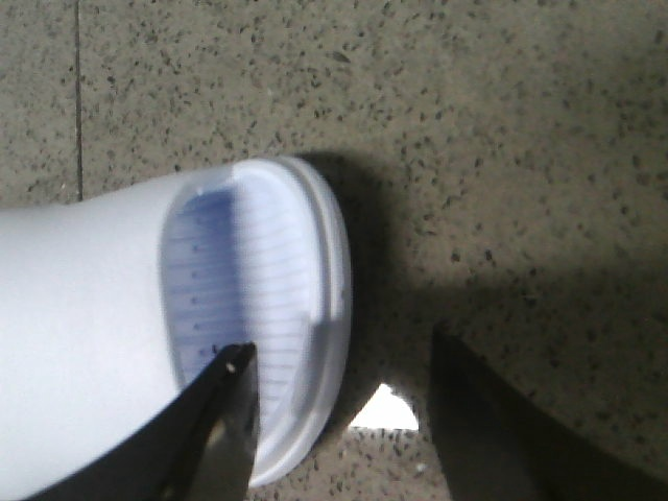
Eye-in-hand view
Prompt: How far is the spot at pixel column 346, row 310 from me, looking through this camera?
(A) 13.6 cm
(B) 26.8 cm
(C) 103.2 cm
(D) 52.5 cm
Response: A

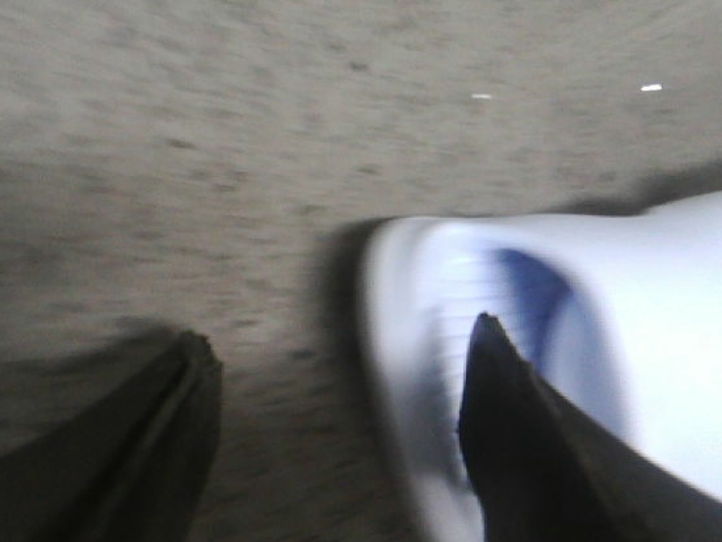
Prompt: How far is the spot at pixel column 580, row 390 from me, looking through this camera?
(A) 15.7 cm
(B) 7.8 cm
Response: A

